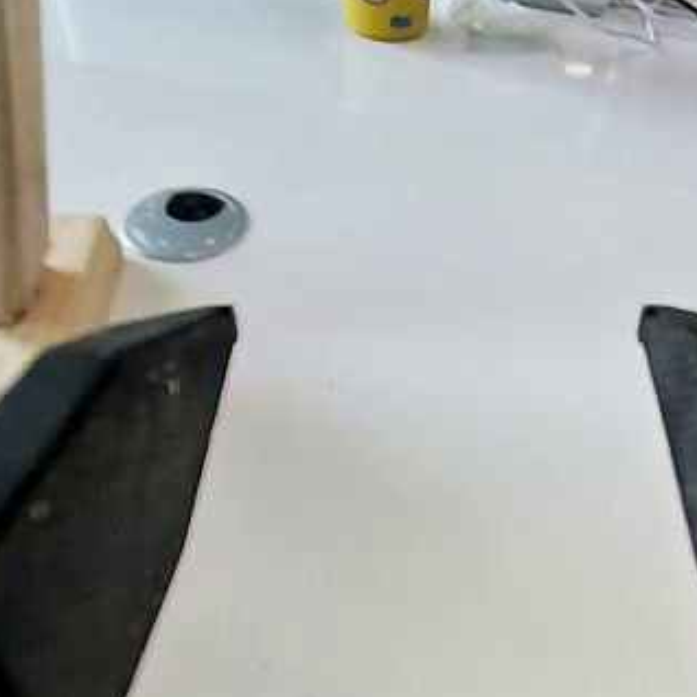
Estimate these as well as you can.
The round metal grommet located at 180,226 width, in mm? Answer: 58
